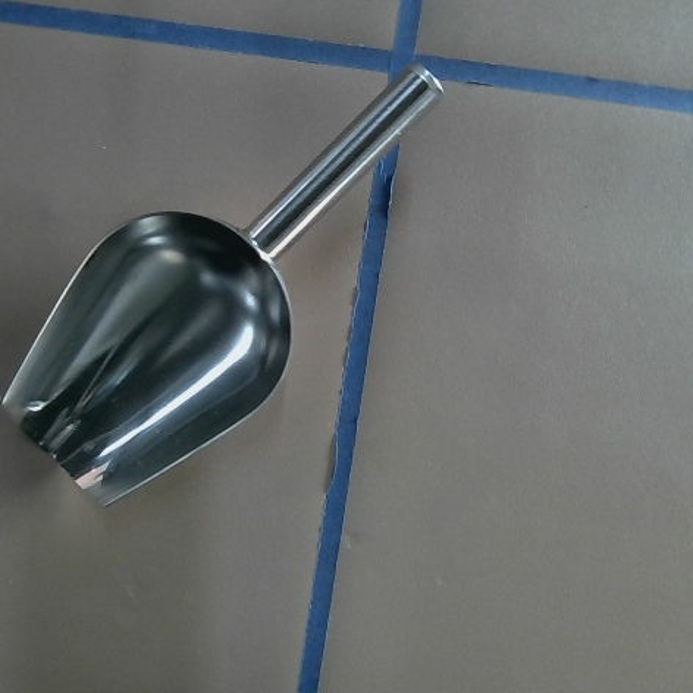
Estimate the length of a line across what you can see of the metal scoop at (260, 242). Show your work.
Actual span ≈ 23.7 cm
Edges: (50, 453), (429, 74)
Span in the image = √((429 − 50)² + (453 − 74)²) = 536 px
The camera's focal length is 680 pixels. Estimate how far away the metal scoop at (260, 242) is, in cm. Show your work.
Depth = focal length × actual span ÷ span in the image = 680 × 23.7 ÷ 536 = 30.1 cm
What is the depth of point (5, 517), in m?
0.336
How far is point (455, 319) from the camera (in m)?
0.324
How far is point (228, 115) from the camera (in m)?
0.319
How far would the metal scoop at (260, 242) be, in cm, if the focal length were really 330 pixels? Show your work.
Depth = focal length × actual span ÷ span in the image = 330 × 23.7 ÷ 536 = 14.6 cm
